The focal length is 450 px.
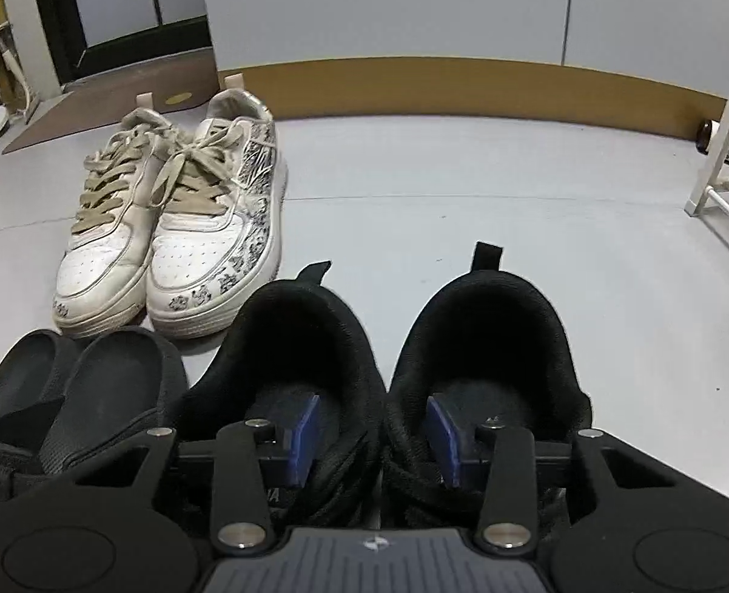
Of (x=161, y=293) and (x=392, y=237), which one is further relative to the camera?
(x=392, y=237)

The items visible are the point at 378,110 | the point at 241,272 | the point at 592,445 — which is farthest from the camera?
the point at 378,110

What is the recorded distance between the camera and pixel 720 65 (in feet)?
1.508

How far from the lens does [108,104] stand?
0.824 meters

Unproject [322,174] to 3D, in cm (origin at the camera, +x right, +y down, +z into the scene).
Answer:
(-4.9, -14.1, 51.0)

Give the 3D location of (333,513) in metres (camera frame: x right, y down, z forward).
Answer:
(-0.012, 0.078, 0.148)

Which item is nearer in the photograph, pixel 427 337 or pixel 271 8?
pixel 427 337

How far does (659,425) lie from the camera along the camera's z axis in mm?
266

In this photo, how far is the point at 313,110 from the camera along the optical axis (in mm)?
613

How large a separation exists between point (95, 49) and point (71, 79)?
130mm

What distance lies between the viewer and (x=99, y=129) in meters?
0.715

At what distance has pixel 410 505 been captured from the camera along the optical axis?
14.8 cm

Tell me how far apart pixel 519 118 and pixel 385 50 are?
22.0 cm

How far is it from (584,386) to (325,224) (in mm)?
281

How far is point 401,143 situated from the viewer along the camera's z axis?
55.2 cm

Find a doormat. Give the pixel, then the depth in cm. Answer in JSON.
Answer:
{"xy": [97, 110], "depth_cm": 80.1}

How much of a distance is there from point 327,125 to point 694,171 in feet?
1.777

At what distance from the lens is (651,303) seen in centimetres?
34.7
